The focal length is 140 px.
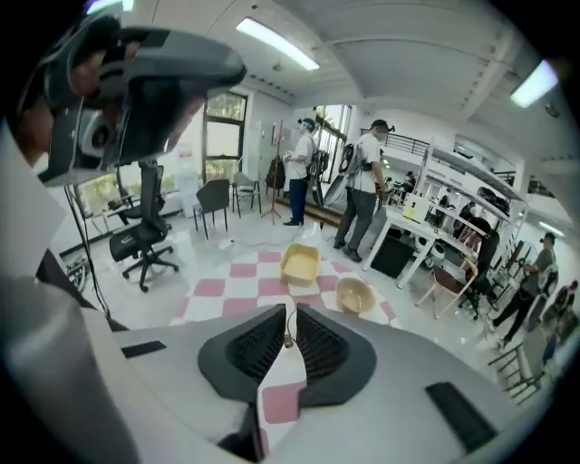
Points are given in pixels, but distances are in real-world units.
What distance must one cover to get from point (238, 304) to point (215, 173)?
3241 mm

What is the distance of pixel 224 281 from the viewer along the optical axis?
0.38 metres

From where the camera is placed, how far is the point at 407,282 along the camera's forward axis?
144.6 centimetres

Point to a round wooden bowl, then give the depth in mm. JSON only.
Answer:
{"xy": [353, 294], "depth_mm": 383}

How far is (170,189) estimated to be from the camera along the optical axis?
209.6cm

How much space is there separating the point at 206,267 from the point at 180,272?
11.04 inches

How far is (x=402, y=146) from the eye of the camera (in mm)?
5239

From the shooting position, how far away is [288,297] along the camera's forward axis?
0.38m

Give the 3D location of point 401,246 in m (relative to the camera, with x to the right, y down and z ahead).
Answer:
(1.291, 0.152, 1.317)

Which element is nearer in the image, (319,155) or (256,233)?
(319,155)

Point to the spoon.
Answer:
[288,340]

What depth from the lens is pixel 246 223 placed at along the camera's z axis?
90.81 inches

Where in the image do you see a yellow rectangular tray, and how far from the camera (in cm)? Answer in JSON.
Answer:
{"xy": [299, 264], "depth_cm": 48.3}

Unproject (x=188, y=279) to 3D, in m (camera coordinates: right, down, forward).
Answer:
(-1.006, 0.456, 1.139)

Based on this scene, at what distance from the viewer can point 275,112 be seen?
2.69 meters

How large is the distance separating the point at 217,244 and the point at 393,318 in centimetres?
189.8

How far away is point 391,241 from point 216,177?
3.49 m

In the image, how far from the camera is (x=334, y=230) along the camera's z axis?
2.50 m

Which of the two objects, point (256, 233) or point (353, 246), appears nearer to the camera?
point (353, 246)

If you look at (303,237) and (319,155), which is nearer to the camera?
(319,155)
